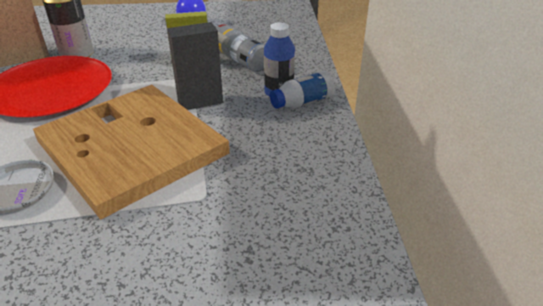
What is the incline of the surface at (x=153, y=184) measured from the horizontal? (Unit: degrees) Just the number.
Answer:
90
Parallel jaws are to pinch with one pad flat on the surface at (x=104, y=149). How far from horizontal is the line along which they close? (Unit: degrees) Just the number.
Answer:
90
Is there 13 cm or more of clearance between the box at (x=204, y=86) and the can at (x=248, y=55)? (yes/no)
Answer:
No
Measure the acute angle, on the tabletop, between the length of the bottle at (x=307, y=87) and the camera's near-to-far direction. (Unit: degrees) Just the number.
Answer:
59
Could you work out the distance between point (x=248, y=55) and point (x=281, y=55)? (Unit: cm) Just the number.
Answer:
11
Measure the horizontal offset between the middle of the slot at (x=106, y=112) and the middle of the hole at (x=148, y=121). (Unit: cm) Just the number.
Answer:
7
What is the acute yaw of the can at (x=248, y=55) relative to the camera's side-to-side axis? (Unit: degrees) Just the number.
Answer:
50
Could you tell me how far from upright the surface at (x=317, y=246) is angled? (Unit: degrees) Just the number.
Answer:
90
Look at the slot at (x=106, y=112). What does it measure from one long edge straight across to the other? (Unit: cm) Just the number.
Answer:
3
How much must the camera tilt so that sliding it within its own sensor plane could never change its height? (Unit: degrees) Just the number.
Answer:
52
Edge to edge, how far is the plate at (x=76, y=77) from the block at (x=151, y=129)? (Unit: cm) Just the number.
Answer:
3
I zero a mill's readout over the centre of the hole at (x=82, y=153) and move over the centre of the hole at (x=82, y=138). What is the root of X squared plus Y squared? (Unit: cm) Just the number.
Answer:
4
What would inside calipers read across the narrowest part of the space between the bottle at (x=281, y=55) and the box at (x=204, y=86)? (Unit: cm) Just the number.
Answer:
8
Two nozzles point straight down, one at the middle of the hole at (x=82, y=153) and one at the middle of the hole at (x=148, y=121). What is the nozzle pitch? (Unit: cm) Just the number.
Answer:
11
